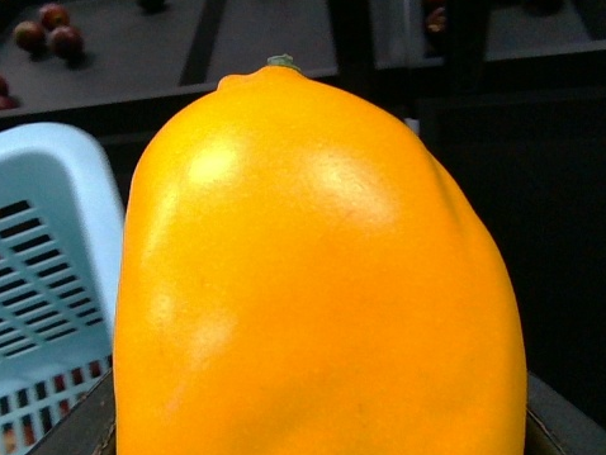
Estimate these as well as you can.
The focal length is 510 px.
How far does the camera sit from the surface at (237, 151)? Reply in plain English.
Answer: About 6.8 centimetres from the camera.
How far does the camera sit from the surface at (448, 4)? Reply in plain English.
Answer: About 63.0 centimetres from the camera.
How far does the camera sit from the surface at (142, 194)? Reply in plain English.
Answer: About 7.3 centimetres from the camera.
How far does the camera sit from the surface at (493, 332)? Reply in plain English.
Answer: About 6.8 centimetres from the camera.
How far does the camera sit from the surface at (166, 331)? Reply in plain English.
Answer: About 6.3 centimetres from the camera.
